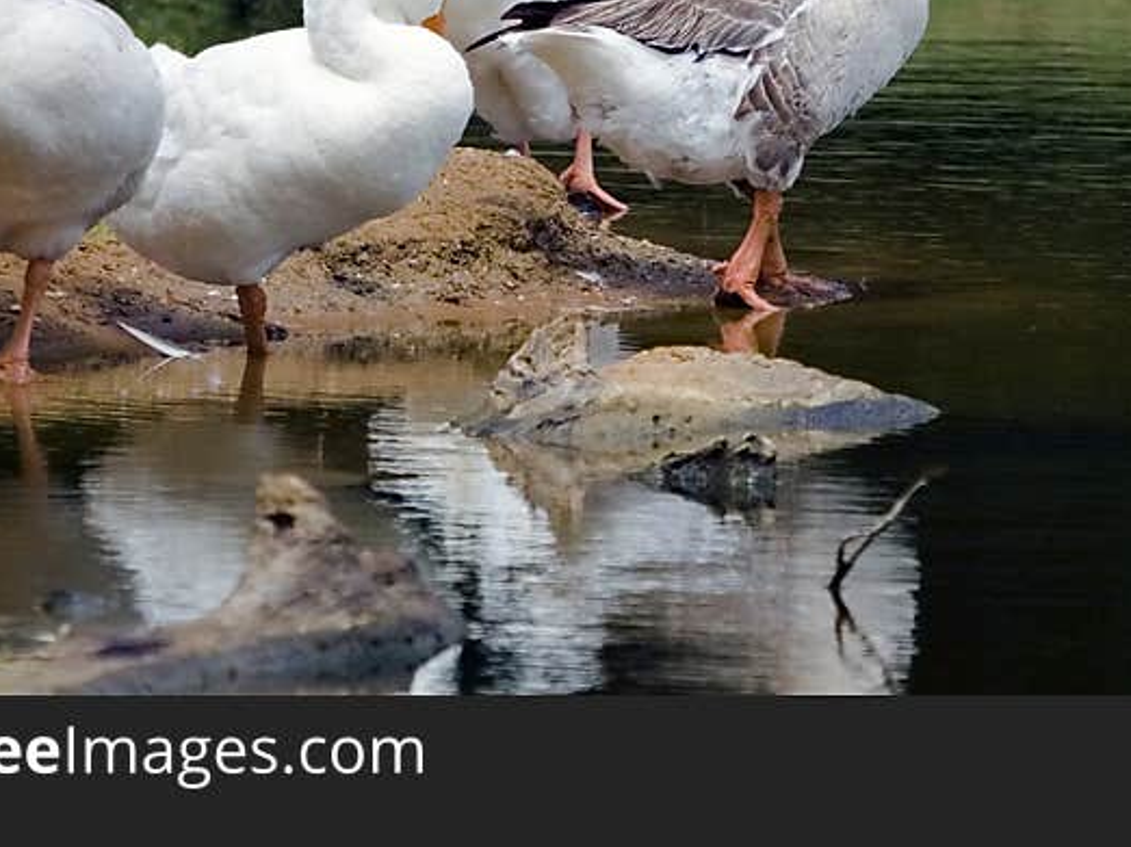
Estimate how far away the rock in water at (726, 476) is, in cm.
1629.7
